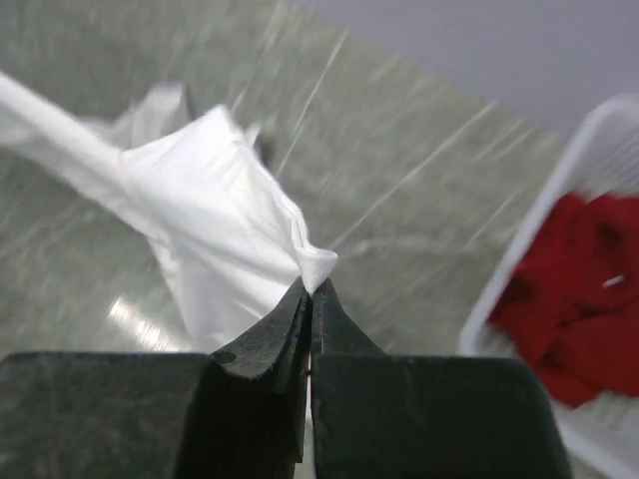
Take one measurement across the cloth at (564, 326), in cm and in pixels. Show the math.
Physical span ≈ 22.2 cm
Edges: (564, 197), (564, 401)
Span in pixels = 401 − 197 = 204 px
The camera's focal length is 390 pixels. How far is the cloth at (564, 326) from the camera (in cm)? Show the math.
Depth = focal length × physical span ÷ span in pixels = 390 × 22.2 ÷ 204 = 42.4 cm
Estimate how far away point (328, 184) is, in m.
0.528
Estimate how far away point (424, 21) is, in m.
0.500
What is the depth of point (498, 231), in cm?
49.5
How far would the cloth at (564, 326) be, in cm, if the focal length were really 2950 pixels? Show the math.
Depth = focal length × physical span ÷ span in pixels = 2950 × 22.2 ÷ 204 = 321.0 cm
